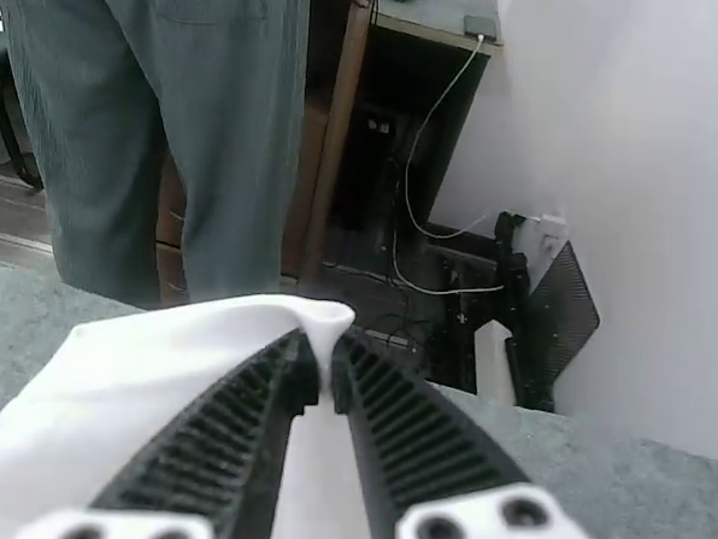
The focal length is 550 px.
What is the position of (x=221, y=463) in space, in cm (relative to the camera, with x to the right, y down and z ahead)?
(-2.2, 3.1, 8.8)

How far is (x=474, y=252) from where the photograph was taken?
64.12 inches

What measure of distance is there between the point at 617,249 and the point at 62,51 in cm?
95.0

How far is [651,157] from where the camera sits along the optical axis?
3.275ft

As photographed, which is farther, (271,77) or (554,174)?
(554,174)

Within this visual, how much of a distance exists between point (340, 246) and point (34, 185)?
0.869 meters

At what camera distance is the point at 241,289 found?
836 millimetres

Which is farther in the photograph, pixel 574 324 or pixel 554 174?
pixel 554 174

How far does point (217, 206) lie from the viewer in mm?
748

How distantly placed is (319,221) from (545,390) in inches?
22.55

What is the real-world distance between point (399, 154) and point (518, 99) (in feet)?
1.115

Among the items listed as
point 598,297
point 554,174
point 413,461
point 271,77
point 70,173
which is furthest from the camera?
point 554,174

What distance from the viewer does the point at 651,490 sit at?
0.391 m

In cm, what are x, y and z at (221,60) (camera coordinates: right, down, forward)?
(-15.2, -22.9, 60.1)

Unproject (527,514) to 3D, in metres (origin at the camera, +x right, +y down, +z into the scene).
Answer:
(0.024, 0.034, 0.078)

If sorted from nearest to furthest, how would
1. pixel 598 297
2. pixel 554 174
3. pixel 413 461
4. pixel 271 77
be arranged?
pixel 413 461, pixel 271 77, pixel 598 297, pixel 554 174

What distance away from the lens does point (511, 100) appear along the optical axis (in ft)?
4.543

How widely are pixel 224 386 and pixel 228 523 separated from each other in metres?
0.031

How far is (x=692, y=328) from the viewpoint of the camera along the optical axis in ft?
2.652

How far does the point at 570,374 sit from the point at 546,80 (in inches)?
27.59

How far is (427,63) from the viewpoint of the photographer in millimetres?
1335

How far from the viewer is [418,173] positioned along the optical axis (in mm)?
1562

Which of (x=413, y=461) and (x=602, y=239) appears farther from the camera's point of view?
(x=602, y=239)
